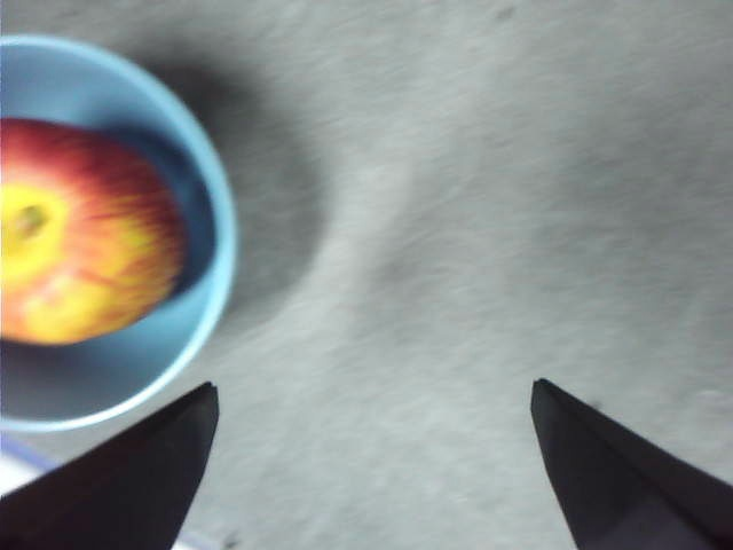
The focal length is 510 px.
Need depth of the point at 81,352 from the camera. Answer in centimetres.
Approx. 19.3 centimetres.
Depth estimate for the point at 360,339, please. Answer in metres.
Approx. 0.215 metres.
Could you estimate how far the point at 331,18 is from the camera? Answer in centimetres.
Approx. 21.0 centimetres.
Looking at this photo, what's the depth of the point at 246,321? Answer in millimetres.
Approx. 214 millimetres.
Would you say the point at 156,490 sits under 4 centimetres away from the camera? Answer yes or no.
No.
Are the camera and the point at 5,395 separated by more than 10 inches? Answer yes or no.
No.
